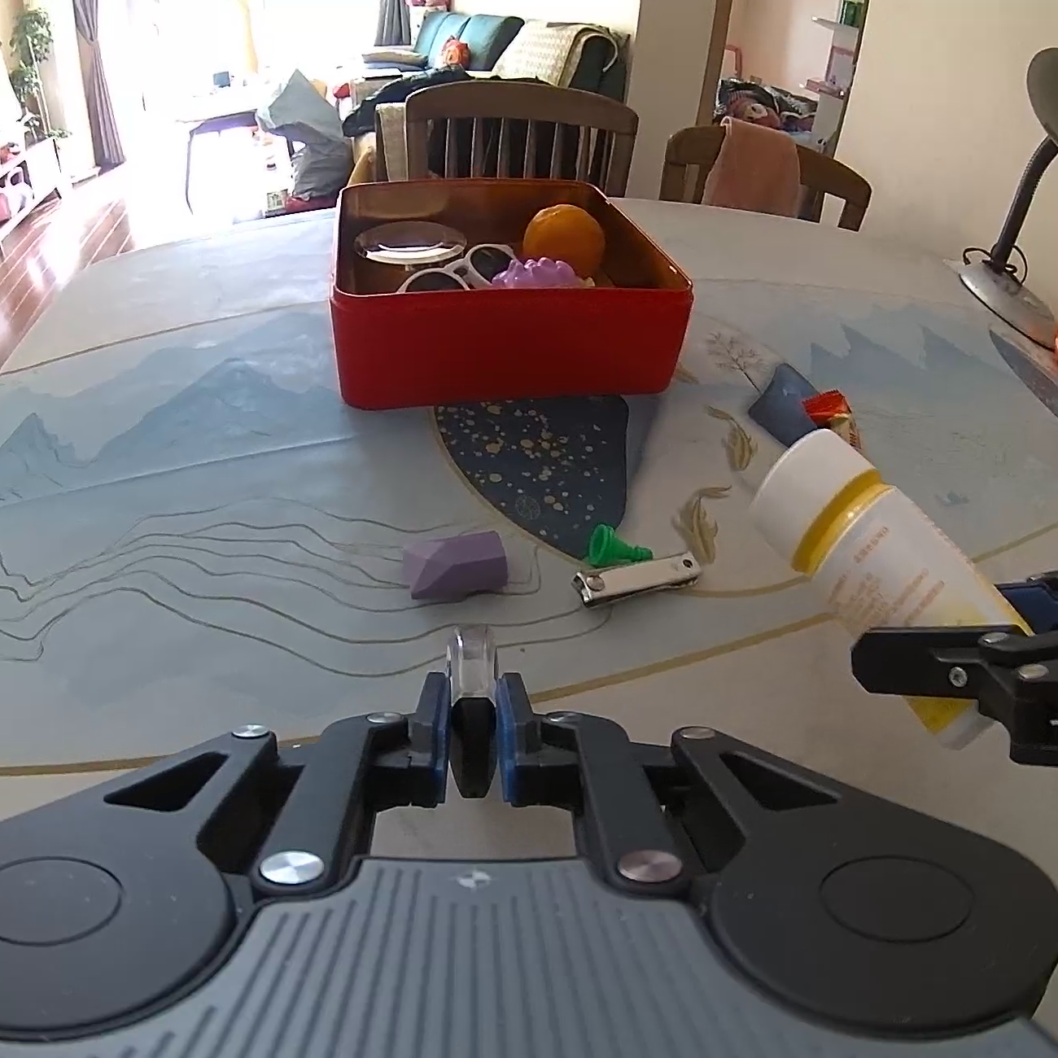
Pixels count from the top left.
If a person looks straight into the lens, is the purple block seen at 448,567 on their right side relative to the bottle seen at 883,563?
yes
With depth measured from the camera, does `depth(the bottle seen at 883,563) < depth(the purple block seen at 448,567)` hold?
yes
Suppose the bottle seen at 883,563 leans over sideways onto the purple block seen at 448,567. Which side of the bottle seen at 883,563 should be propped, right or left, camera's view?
left
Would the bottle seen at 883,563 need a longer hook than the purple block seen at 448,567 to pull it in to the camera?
no
